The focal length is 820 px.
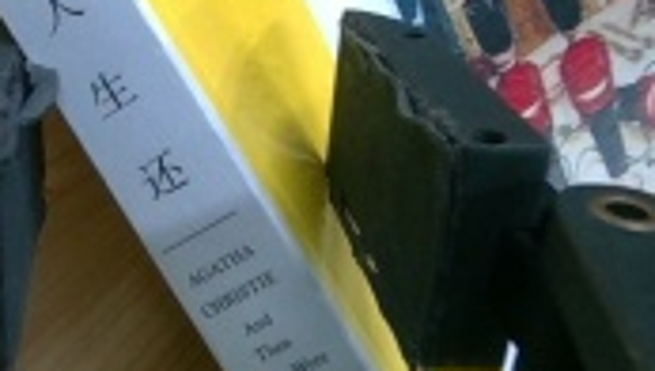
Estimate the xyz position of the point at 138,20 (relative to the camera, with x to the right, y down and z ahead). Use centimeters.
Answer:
(-2.0, -1.8, 8.5)

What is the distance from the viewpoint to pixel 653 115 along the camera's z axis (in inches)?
6.64

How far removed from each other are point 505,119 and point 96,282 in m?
0.08

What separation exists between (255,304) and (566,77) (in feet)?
0.28

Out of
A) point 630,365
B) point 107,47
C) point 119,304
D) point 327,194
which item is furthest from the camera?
point 119,304

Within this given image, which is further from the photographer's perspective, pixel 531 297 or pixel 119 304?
pixel 119 304

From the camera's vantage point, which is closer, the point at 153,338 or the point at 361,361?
the point at 361,361

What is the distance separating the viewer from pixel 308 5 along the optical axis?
4.89 inches

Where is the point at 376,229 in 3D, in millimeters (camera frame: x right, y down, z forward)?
(5, 5, 97)

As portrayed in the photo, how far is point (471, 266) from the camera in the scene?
0.08 meters

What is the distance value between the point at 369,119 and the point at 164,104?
0.02 meters

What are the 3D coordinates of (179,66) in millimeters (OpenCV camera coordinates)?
(-16, -13, 88)

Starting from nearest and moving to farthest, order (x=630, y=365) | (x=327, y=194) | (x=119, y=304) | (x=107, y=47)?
(x=630, y=365) → (x=107, y=47) → (x=327, y=194) → (x=119, y=304)

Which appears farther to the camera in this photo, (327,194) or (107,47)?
(327,194)

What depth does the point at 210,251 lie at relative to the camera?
0.10 metres

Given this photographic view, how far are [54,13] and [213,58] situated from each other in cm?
2.1

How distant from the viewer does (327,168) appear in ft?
0.36

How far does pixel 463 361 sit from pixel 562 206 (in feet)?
0.07

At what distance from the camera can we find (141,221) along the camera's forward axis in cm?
9.4

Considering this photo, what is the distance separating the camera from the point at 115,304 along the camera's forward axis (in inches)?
5.37

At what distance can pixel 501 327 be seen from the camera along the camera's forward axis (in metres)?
0.09

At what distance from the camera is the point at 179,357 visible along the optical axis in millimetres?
140
